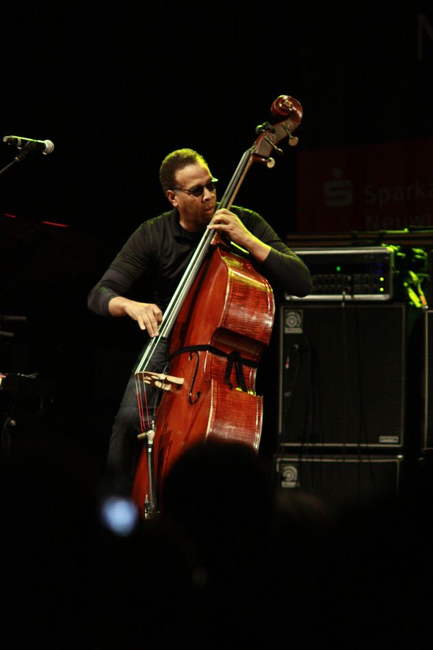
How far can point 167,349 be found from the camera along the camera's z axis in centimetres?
686

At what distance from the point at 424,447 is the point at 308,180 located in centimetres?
413

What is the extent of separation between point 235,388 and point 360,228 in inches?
238

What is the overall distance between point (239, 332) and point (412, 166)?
5.52 m

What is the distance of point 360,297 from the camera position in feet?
29.3

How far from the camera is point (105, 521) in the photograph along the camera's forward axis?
2.08 meters

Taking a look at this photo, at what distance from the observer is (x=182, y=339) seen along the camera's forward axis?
6496mm

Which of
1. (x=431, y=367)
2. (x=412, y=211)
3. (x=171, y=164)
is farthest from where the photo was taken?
(x=412, y=211)

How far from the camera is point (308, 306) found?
9125mm

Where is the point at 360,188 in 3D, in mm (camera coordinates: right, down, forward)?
(1030, -978, 12000)

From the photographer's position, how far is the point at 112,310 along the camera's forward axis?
6.87 metres

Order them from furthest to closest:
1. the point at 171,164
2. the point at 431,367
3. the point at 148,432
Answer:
the point at 431,367, the point at 171,164, the point at 148,432

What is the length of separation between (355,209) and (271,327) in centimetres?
565

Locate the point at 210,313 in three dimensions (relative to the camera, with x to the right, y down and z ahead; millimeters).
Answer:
(-23, -43, 6355)

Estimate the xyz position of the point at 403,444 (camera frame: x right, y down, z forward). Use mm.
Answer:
(975, 621, 8711)

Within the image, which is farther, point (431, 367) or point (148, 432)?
point (431, 367)

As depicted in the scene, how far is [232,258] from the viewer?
21.7 ft

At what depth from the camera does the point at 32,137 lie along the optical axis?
1161cm

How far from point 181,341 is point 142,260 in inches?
39.6

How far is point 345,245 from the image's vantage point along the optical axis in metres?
9.15

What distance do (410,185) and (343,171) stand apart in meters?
0.63

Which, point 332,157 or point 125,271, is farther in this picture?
point 332,157

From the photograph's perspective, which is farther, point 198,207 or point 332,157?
point 332,157
